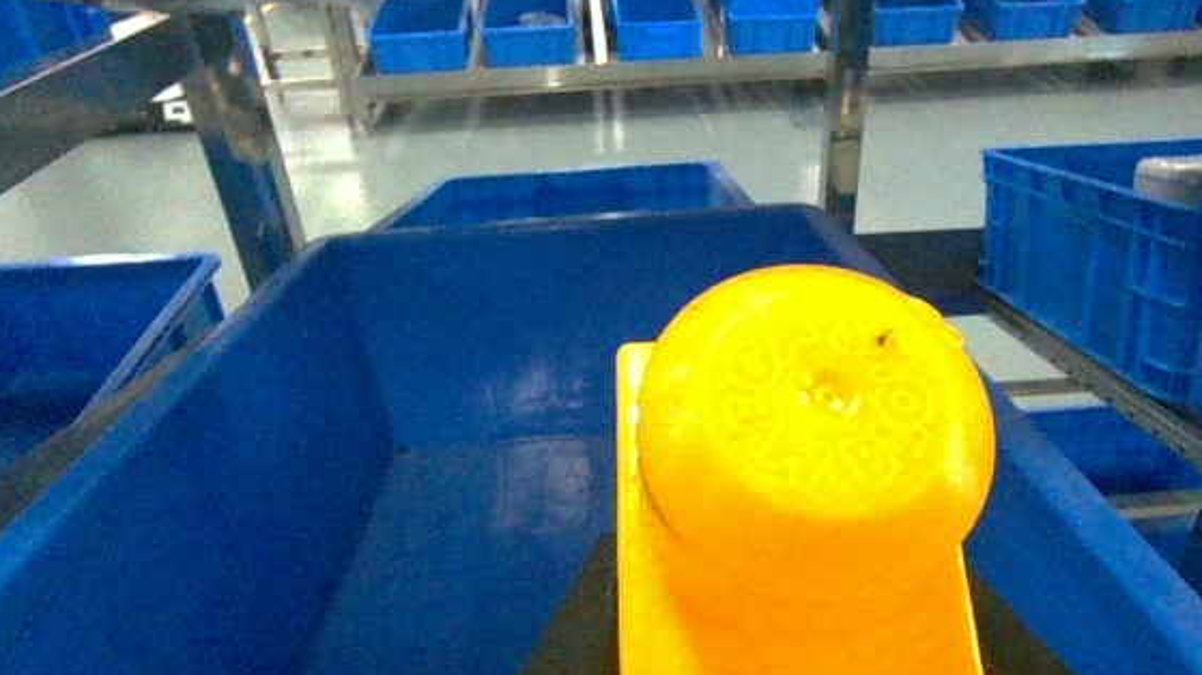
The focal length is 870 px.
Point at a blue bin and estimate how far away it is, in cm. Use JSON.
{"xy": [695, 183], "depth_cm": 102.7}
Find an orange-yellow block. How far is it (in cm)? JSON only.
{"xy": [805, 435], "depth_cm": 6.3}
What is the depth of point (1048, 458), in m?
0.295
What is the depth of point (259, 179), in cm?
93.6
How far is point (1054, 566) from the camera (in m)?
0.274
